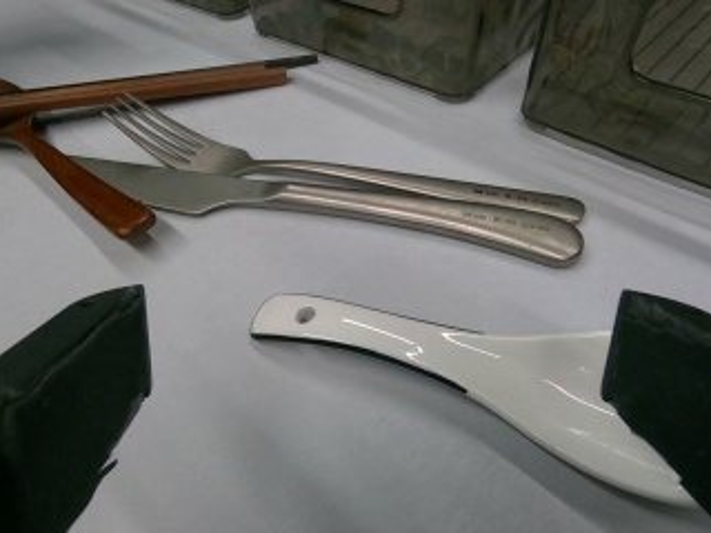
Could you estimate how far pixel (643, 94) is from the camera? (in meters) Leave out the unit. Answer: 0.167
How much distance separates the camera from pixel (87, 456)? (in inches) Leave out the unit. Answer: 2.6
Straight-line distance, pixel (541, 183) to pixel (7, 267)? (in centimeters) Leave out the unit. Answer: 20.5
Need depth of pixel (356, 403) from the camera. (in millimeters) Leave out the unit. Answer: 133
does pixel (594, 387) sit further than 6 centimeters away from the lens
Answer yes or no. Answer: Yes
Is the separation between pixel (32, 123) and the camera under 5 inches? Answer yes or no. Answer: No
